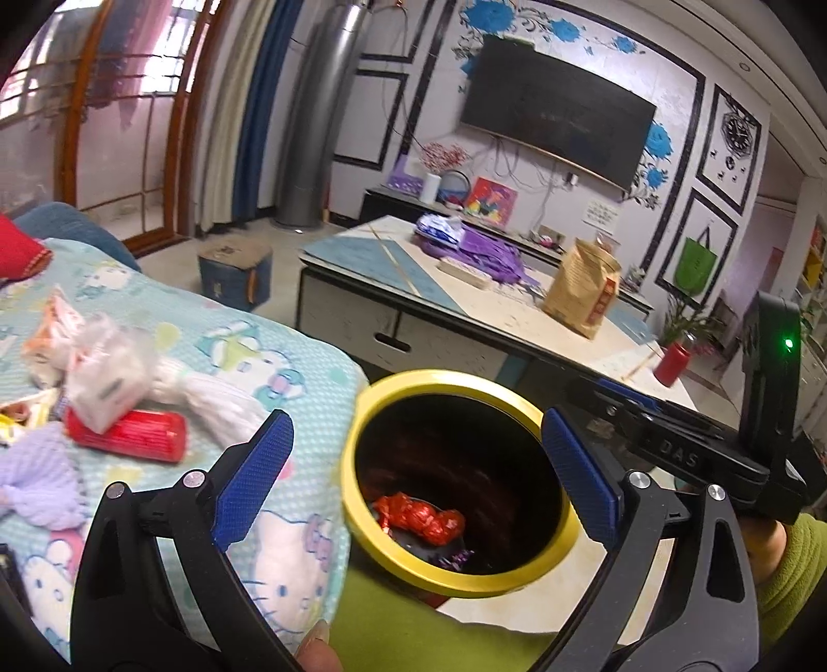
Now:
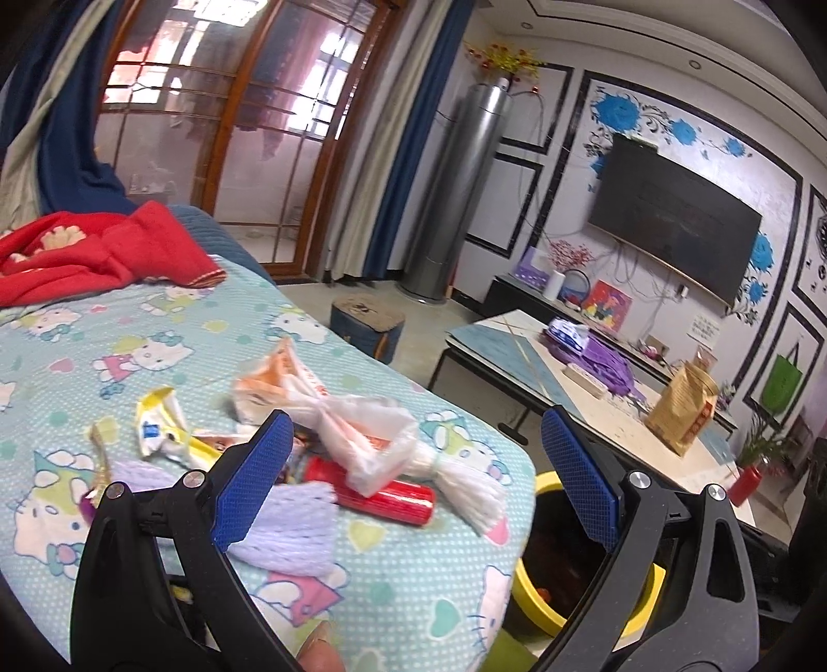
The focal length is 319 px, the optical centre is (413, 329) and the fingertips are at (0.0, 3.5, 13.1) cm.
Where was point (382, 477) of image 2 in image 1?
[96, 404]
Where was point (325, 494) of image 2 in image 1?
[53, 434]
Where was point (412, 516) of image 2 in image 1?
[155, 451]
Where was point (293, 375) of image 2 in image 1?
[57, 321]
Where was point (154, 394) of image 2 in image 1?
out of view
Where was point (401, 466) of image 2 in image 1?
[122, 389]
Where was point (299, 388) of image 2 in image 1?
[60, 333]
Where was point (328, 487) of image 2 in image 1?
[59, 426]
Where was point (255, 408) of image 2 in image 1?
[43, 368]
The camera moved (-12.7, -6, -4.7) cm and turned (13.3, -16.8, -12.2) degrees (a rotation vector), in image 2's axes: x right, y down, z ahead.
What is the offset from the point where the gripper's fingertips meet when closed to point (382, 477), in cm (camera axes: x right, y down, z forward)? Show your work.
In image 1: (96, 404)
Lens distortion: too large to triangulate
Depth by eye ≈ 19.1 cm
Right of the camera ≈ -2.0 cm
Down from the camera ≈ 9.6 cm
Offset = (right, down, depth) - fingertips = (-2.0, 9.6, 19.1) - (0.0, 3.5, 13.1) = (-2.0, 6.1, 6.0) cm
Between the fingers? no
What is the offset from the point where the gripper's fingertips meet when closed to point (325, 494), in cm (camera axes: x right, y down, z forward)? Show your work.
In image 1: (53, 434)
Lens distortion: too large to triangulate
Depth by eye ≈ 17.3 cm
Right of the camera ≈ -5.4 cm
Down from the camera ≈ 10.2 cm
Offset = (right, down, depth) - fingertips = (-5.4, 10.2, 17.3) - (0.0, 3.5, 13.1) = (-5.4, 6.7, 4.2) cm
Between the fingers? no
